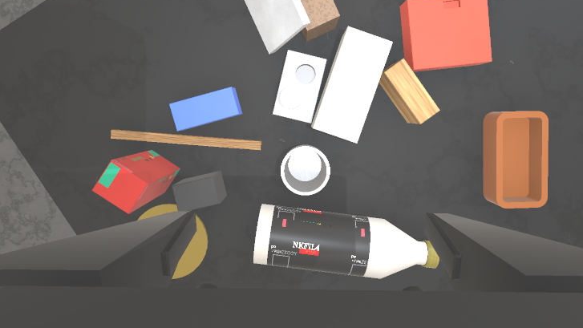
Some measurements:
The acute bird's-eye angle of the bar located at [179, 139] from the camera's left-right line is 4°.
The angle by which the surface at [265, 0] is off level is 58°.
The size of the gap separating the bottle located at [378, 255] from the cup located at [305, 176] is 0.02 metres.
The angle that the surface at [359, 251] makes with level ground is 8°.
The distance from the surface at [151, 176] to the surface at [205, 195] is 0.06 metres.
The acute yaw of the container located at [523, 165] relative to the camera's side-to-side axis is 88°.
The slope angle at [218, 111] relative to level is 0°.
